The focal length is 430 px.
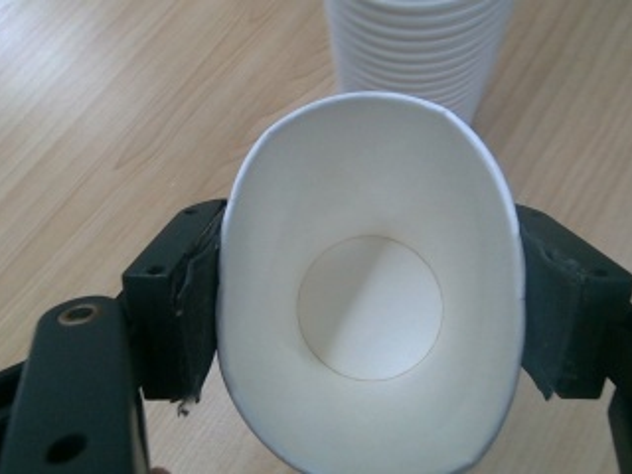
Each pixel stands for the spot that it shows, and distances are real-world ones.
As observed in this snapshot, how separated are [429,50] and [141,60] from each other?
7.89 inches

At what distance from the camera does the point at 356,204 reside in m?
0.127

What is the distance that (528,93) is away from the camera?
0.225 metres

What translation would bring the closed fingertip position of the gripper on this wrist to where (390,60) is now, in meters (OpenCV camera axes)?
(0.013, -0.071, 0.043)

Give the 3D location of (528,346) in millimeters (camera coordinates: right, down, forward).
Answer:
(44, 23, 87)

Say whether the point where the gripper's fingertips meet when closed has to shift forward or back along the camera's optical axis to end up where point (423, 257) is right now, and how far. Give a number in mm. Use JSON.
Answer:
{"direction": "forward", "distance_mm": 19}

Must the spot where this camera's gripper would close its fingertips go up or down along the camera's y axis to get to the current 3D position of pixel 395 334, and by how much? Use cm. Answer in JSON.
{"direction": "down", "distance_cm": 2.2}

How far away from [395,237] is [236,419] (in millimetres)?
115

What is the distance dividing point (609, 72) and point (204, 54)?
9.15 inches

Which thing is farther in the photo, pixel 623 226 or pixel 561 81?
pixel 561 81

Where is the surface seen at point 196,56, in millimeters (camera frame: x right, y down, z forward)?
(-74, -112, 266)

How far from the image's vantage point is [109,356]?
6.2 centimetres

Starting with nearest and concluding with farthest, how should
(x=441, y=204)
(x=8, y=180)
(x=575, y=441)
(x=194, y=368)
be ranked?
(x=194, y=368) → (x=441, y=204) → (x=575, y=441) → (x=8, y=180)

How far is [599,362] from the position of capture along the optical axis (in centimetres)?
7.4

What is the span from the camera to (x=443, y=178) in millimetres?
106

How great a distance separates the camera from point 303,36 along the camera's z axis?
261 millimetres

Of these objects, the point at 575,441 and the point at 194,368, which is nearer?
the point at 194,368

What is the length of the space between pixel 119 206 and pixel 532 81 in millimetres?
236

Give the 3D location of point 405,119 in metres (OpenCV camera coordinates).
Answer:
(0.021, -0.028, 0.100)

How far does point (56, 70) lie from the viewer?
27.9 centimetres

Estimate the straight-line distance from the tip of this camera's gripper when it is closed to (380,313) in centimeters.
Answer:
2.5

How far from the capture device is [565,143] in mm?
213

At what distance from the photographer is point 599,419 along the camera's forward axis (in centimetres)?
16.9

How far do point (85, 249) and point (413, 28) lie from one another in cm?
19.6

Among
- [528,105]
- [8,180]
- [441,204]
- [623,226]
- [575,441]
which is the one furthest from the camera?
[8,180]

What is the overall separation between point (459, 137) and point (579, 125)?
161 mm
